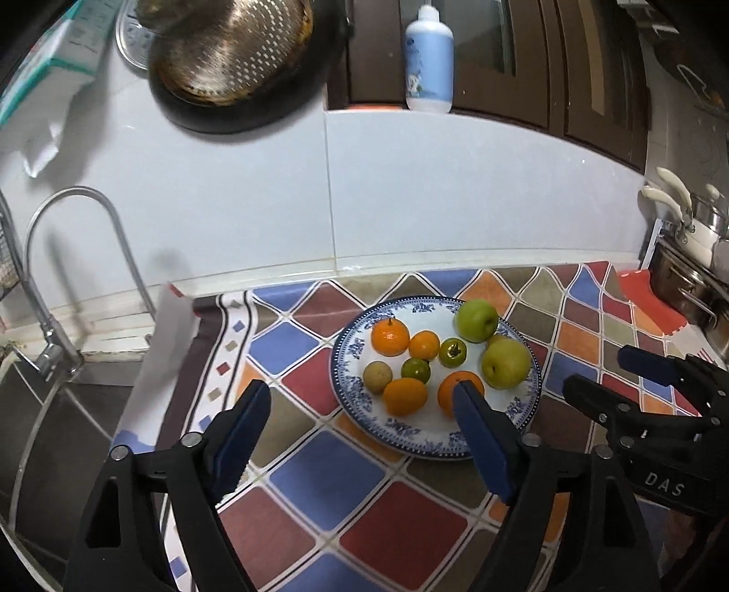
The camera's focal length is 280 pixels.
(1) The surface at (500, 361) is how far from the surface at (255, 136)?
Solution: Between the surface at (255, 136) and the surface at (500, 361), the distance is 34.1 cm.
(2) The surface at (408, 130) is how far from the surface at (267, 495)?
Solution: Between the surface at (267, 495) and the surface at (408, 130), the distance is 38.3 cm.
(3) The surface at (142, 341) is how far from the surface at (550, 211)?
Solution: Between the surface at (550, 211) and the surface at (142, 341), the distance is 66.4 cm.
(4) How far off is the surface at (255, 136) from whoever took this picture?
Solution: Seen from the camera, the surface at (255, 136) lies at a depth of 25.1 cm.
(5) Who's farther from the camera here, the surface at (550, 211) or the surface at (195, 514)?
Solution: Of the surface at (550, 211) and the surface at (195, 514), the one with the larger depth is the surface at (550, 211).
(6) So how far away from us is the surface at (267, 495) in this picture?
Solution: The surface at (267, 495) is at a depth of 17.3 cm.
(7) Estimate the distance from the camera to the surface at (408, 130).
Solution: The distance from the camera to the surface at (408, 130) comes out to 26.9 cm.
